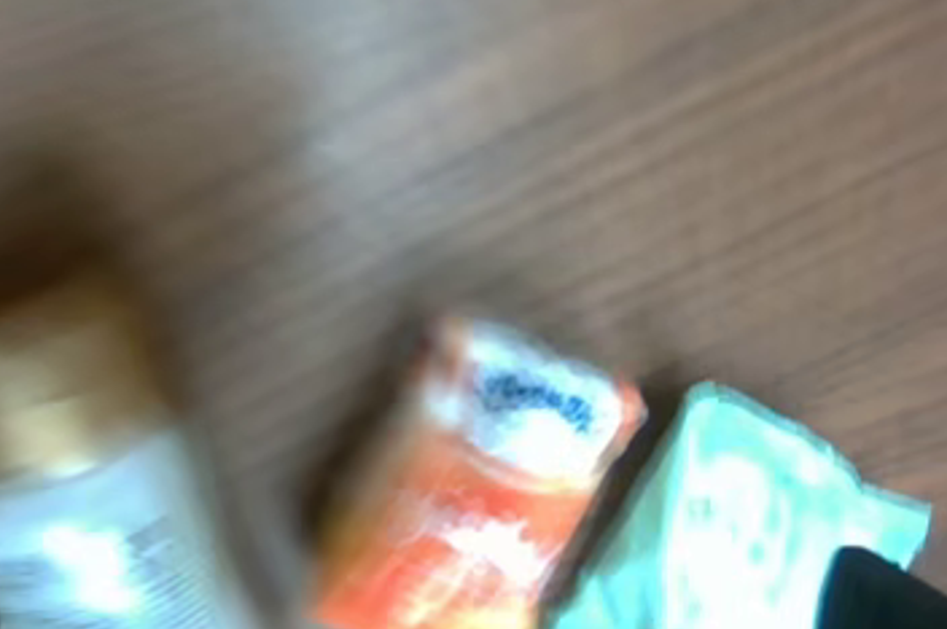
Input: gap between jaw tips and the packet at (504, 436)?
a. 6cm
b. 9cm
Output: b
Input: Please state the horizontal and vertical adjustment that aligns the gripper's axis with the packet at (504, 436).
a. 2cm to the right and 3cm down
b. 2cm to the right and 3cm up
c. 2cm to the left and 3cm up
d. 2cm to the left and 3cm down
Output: a
